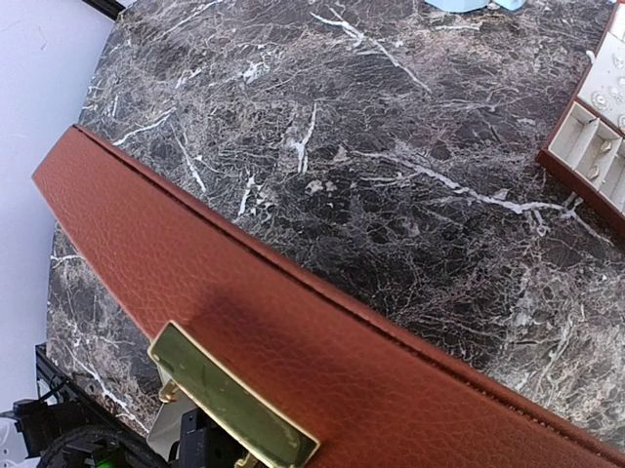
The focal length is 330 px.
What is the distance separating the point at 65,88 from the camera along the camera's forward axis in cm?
50.2

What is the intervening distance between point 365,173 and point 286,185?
0.240ft

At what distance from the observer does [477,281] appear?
22.6 centimetres

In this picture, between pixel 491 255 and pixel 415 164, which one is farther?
pixel 415 164

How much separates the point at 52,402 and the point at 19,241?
299 millimetres

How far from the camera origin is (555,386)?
188mm

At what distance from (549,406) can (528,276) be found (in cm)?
10.6

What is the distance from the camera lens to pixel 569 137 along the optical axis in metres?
0.189

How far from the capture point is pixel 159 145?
1.253 ft

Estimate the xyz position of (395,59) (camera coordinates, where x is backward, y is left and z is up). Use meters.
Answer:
(-0.272, -0.084, 0.161)

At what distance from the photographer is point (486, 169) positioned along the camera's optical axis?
231 millimetres

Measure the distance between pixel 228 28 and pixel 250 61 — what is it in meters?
0.081

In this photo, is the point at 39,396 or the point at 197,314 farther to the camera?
the point at 39,396

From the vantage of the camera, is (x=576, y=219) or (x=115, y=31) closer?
(x=576, y=219)

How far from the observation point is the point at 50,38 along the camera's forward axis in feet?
1.441

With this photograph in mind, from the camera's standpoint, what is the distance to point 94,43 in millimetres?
532

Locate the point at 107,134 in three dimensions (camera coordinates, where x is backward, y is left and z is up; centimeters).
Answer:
(-44.2, 30.3, 15.7)
